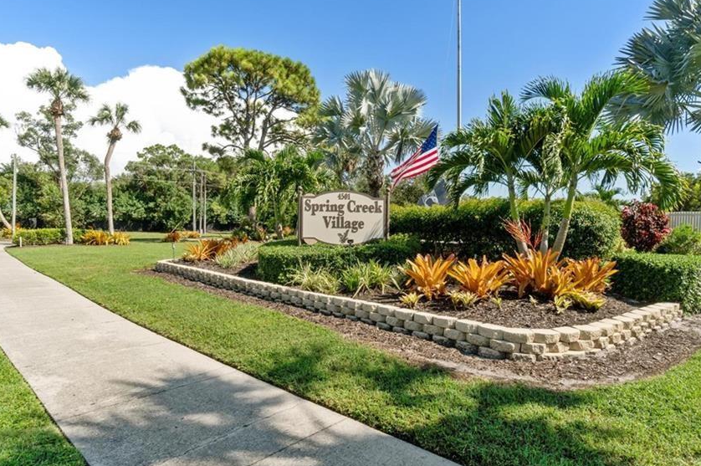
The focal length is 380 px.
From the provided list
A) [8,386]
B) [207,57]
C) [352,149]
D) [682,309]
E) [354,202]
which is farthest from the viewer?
[207,57]

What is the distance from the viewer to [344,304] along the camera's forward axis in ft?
18.1

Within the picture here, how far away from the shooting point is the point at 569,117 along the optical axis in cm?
555

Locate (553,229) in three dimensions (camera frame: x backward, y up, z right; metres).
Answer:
(-7.45, 0.07, 4.05)

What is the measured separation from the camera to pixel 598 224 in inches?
260

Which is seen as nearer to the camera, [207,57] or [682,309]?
[682,309]

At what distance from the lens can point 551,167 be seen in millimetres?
5343

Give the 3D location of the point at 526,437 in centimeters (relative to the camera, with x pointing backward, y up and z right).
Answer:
(-240, -130, 113)

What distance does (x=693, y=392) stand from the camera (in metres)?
3.00

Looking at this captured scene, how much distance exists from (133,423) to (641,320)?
538 centimetres

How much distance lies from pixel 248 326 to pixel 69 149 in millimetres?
39163

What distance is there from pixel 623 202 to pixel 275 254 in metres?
11.6

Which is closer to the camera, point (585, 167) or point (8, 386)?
point (8, 386)

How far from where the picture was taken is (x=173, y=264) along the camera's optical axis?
375 inches

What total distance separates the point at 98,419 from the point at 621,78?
714cm

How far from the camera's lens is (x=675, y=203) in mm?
5621

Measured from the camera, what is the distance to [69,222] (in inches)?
795

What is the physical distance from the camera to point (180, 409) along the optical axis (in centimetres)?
292

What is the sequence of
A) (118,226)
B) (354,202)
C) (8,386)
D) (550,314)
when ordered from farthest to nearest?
(118,226) > (354,202) > (550,314) > (8,386)

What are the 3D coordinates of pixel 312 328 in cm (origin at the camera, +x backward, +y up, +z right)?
(-489, -120, -47)

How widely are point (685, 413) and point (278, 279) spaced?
223 inches

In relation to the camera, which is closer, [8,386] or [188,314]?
[8,386]

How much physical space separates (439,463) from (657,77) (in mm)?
10051
